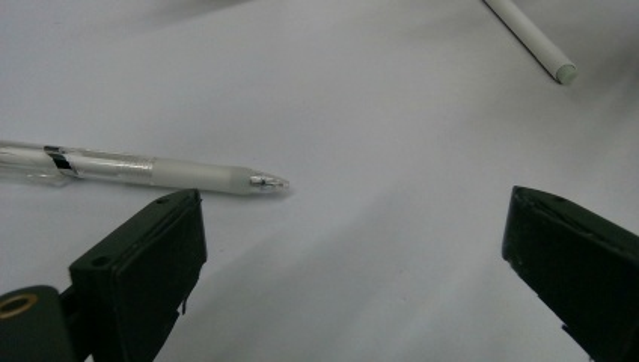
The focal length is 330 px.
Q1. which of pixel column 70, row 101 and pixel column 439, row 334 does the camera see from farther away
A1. pixel column 70, row 101

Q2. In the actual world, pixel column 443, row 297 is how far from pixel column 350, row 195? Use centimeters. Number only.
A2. 5.6

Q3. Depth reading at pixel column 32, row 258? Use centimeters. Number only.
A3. 11.4

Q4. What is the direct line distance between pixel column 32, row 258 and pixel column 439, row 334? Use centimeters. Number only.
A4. 14.8

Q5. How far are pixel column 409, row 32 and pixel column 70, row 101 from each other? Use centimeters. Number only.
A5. 20.7

